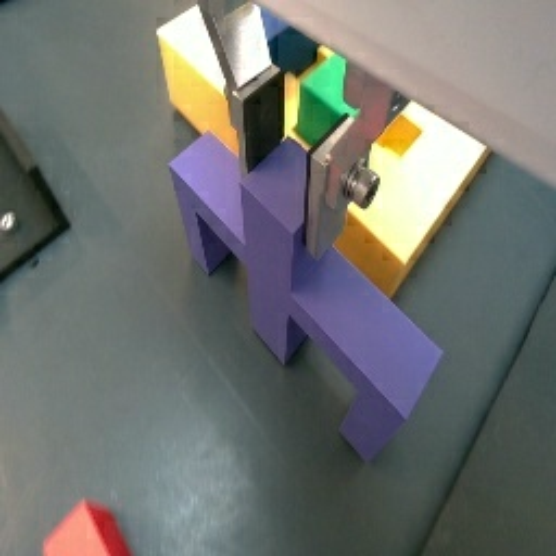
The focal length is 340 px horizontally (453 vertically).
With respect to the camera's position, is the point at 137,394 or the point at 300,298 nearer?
the point at 300,298

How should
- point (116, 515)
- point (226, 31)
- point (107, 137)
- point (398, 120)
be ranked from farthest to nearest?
point (107, 137) > point (398, 120) > point (116, 515) > point (226, 31)

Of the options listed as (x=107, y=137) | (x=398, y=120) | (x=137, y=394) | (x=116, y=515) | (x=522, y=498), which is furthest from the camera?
(x=107, y=137)

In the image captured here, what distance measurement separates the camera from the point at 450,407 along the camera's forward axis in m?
0.21

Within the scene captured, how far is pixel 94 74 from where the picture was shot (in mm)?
325

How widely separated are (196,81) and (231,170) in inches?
3.65

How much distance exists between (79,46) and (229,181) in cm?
26.4

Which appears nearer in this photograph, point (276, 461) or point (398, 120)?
point (276, 461)

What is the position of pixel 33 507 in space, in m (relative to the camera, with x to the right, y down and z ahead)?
(-0.128, 0.093, 0.181)

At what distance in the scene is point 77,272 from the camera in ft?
0.78

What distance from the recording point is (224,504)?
0.605ft

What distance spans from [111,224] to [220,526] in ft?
0.58

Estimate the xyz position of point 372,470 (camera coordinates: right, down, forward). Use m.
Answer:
(0.058, 0.083, 0.194)

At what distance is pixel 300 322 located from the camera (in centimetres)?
17.0

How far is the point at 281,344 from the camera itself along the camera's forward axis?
0.20 meters

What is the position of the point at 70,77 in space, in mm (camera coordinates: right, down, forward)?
(-194, -145, 323)

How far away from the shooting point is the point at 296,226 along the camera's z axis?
0.14 m

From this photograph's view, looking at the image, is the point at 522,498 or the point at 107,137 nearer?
the point at 522,498

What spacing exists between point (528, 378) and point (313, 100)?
177 millimetres

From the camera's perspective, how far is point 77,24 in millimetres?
357

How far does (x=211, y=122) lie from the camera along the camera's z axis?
0.880 feet

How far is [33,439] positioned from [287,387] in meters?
0.15

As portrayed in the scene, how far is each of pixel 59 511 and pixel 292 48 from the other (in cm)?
25.9
